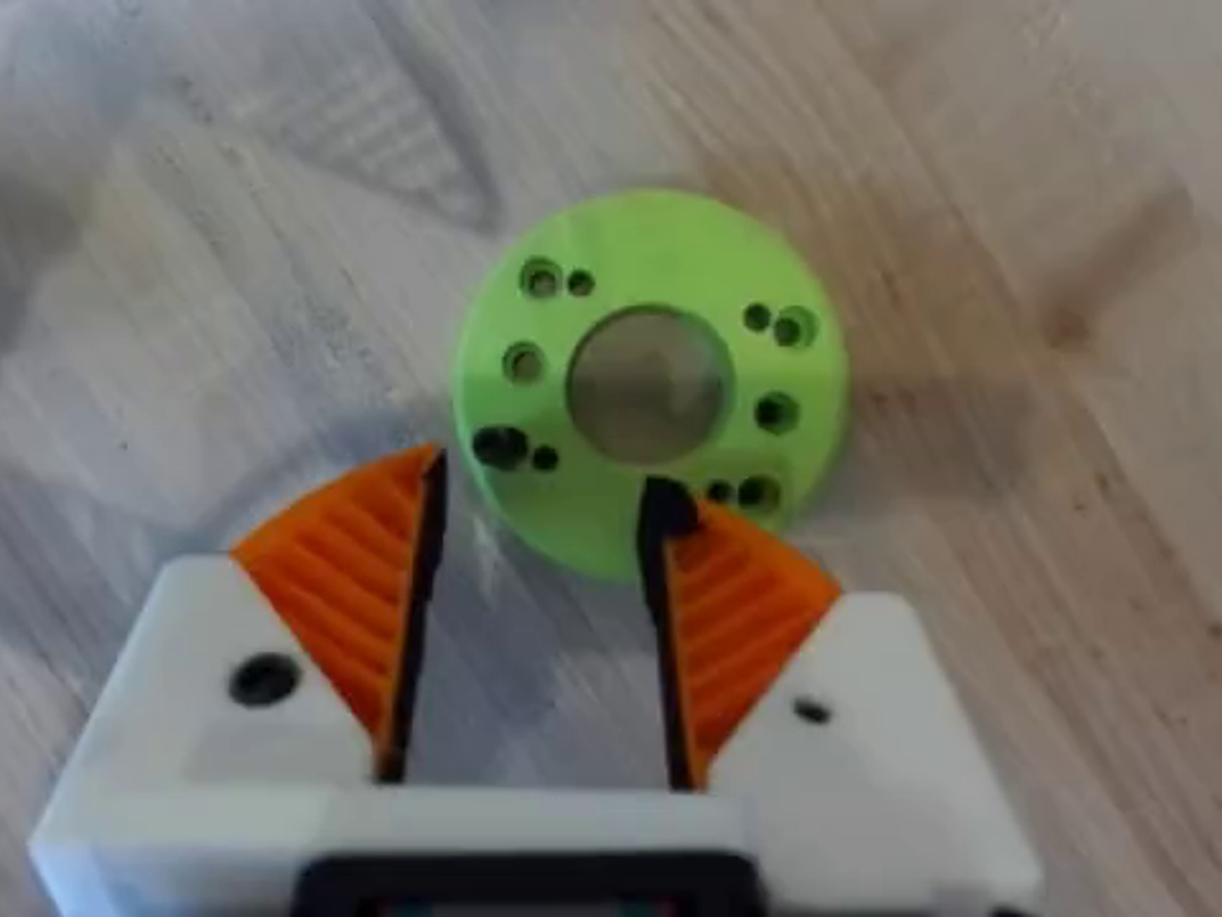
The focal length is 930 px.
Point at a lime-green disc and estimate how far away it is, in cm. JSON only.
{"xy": [653, 357], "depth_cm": 22.3}
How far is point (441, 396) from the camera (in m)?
0.227
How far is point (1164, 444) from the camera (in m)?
0.222
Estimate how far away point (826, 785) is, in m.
0.128
